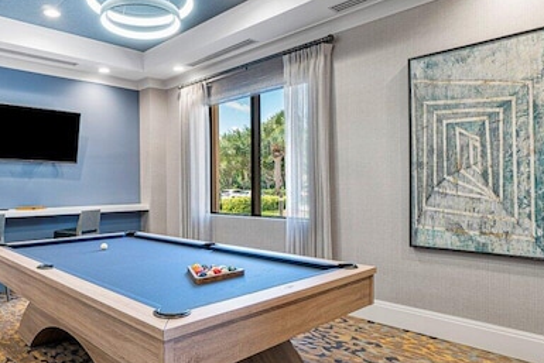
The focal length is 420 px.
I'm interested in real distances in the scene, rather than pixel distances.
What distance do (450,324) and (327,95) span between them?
227 centimetres

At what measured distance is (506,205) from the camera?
331 cm

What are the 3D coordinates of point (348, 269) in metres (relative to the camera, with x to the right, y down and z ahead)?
(0.42, 0.50, 2.48)

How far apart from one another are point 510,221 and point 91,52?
15.6 ft

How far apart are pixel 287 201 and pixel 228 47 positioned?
1879mm

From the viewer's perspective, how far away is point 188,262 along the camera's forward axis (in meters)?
2.72

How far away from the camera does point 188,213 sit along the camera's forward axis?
5675 mm

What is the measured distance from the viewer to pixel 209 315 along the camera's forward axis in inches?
62.2

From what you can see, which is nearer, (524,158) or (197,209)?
(524,158)

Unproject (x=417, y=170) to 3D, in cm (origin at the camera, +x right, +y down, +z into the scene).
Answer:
(119, -9, 374)

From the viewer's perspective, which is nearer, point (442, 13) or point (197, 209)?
point (442, 13)

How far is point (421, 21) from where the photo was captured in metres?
3.75

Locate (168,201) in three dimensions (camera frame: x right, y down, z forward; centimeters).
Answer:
(-155, 29, 610)

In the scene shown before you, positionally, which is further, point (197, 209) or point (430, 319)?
point (197, 209)

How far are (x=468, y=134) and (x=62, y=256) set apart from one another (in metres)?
3.18

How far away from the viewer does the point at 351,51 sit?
164 inches

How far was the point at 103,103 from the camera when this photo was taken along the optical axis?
575cm

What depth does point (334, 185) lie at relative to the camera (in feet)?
14.0

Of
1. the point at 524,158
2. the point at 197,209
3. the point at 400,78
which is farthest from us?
the point at 197,209

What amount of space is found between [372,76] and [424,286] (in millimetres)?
1895

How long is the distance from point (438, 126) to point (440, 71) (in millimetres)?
446

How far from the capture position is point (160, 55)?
5.38 meters

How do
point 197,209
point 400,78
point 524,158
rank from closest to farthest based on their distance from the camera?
1. point 524,158
2. point 400,78
3. point 197,209
